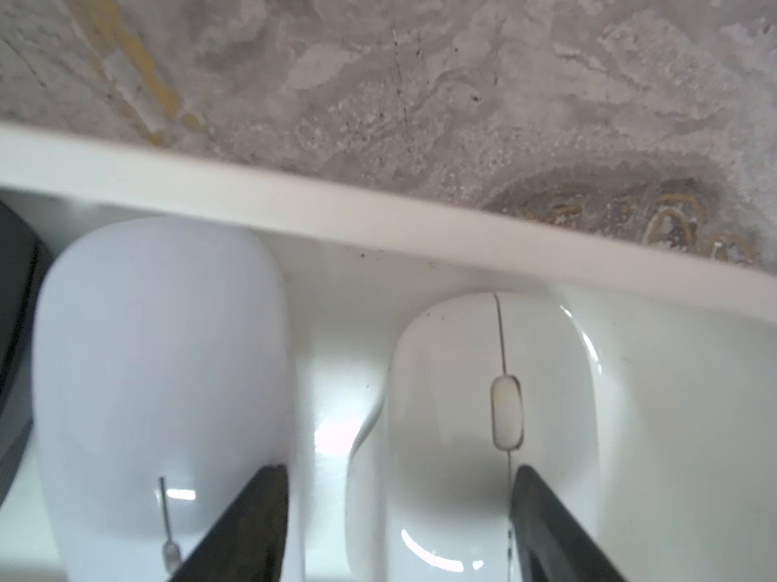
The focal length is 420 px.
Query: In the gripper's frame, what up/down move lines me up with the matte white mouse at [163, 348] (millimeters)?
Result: Move the gripper 31mm up.
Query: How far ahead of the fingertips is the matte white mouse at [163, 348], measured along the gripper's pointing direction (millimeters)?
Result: Looks like 8mm.
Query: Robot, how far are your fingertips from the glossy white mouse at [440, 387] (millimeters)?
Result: The glossy white mouse at [440, 387] is 23mm away.
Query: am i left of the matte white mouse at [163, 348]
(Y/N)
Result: N.
